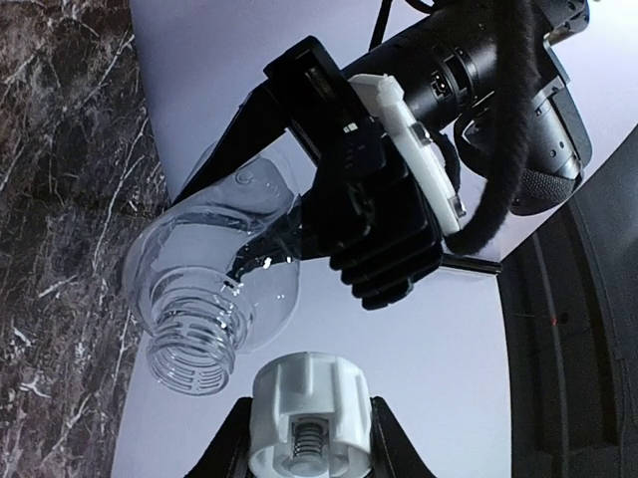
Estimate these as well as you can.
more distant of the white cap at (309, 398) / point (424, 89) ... Point (424, 89)
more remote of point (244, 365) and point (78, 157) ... Point (244, 365)
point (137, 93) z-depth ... 47.0 cm
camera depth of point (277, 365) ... 8.1 cm
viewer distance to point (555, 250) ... 242.7 cm
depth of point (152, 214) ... 65.0 cm
